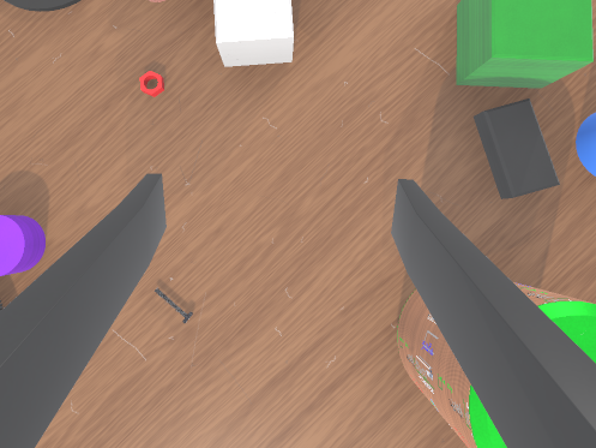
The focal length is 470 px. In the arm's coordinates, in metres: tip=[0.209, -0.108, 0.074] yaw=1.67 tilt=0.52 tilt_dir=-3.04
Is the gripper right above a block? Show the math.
Block: pixel (253, 15)
Going straight down, the gripper lands at: (279, 213)
Gap right in the image ≈ -0.016 m
Gap up in the image ≈ 0.103 m
Image right, in the arm's axes = (cos(yaw), sin(yaw)) = (cos(1.67), sin(1.67)) = (-0.099, 0.995)
Image up, in the arm's axes = (-sin(yaw), cos(yaw)) = (-0.995, -0.099)
Move = gap right × image right + gap up × image up = -0.016 × (-0.099, 0.995) + 0.103 × (-0.995, -0.099) = (-0.101, -0.026) m
Target = tip + move = (0.209, -0.108) + (-0.101, -0.026) = (0.108, -0.134) m
Length of the move = √((-0.101)² + (-0.026)²) = 0.104 m
Lined up (within 0.02 m)? 0.104 ≥ 0.02, so no
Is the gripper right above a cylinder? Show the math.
Cylinder: pixel (4, 245)
Going straight down, the gripper lands at: (279, 213)
Gap right in the image ≈ -0.150 m
Gap up in the image ≈ -0.020 m
Image right, in the arm's axes = (cos(yaw), sin(yaw)) = (cos(1.67), sin(1.67)) = (-0.099, 0.995)
Image up, in the arm's axes = (-sin(yaw), cos(yaw)) = (-0.995, -0.099)
Move = gap right × image right + gap up × image up = -0.150 × (-0.099, 0.995) + (-0.020) × (-0.995, -0.099) = (0.035, -0.147) m
Target = tip + move = (0.209, -0.108) + (0.035, -0.147) = (0.244, -0.255) m
Length of the move = √(0.035² + (-0.147)²) = 0.151 m
Lined up (within 0.02 m)? 0.151 ≥ 0.02, so no
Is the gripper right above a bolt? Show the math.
Bolt: pixel (174, 305)
Going straight down, the gripper lands at: (279, 213)
Gap right in the image ≈ -0.059 m
Gap up in the image ≈ -0.053 m
Image right, in the arm's axes = (cos(yaw), sin(yaw)) = (cos(1.67), sin(1.67)) = (-0.099, 0.995)
Image up, in the arm's axes = (-sin(yaw), cos(yaw)) = (-0.995, -0.099)
Move = gap right × image right + gap up × image up = -0.059 × (-0.099, 0.995) + (-0.053) × (-0.995, -0.099) = (0.059, -0.053) m
Target = tip + move = (0.209, -0.108) + (0.059, -0.053) = (0.268, -0.161) m
Length of the move = √(0.059² + (-0.053)²) = 0.079 m
Lined up (within 0.02 m)? 0.079 ≥ 0.02, so no
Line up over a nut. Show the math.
Nut: pixel (148, 78)
Going straight down, the gripper lands at: (279, 213)
Gap right in the image ≈ -0.082 m
Gap up in the image ≈ 0.079 m
Image right, in the arm's axes = (cos(yaw), sin(yaw)) = (cos(1.67), sin(1.67)) = (-0.099, 0.995)
Image up, in the arm's axes = (-sin(yaw), cos(yaw)) = (-0.995, -0.099)
Move = gap right × image right + gap up × image up = -0.082 × (-0.099, 0.995) + 0.079 × (-0.995, -0.099) = (-0.070, -0.089) m
Target = tip + move = (0.209, -0.108) + (-0.070, -0.089) = (0.139, -0.197) m
Length of the move = √((-0.070)² + (-0.089)²) = 0.113 m
Lined up to begin with (within 0.02 m)? 0.113 ≥ 0.02, so no
